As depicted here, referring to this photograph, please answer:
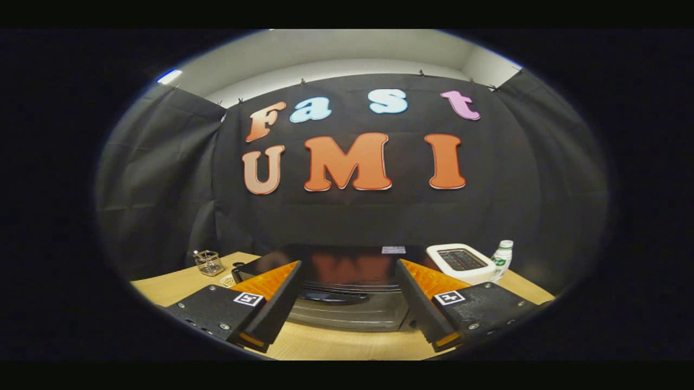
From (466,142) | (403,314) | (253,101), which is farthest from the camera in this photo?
(253,101)

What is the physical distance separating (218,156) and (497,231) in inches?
65.00

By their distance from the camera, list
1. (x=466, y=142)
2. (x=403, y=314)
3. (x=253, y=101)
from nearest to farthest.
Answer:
(x=403, y=314), (x=466, y=142), (x=253, y=101)

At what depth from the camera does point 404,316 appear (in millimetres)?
221

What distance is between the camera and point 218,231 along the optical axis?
0.917 metres

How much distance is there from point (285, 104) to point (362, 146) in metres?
0.522

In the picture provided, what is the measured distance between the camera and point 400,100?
66.9 centimetres

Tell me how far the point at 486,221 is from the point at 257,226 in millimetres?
1148

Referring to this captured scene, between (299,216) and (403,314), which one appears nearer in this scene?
(403,314)

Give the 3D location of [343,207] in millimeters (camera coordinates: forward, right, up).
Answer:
(755, -34, -27)

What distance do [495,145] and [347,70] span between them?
2.990 feet

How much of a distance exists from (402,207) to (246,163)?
83.9 cm

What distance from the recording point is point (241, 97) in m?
0.879

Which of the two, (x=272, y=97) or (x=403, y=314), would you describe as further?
(x=272, y=97)

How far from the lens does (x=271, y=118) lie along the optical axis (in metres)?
0.789

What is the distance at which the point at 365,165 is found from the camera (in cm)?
72.2

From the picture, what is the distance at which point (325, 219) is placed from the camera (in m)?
0.774

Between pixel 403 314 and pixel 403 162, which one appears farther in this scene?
pixel 403 162

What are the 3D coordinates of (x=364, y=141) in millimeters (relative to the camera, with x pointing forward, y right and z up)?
(713, 53, 295)

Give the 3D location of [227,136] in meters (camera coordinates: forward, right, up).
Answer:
(0.849, -0.784, 0.475)

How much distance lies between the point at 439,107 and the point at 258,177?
974mm

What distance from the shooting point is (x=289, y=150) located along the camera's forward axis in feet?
2.557

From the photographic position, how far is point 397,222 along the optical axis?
2.359 feet
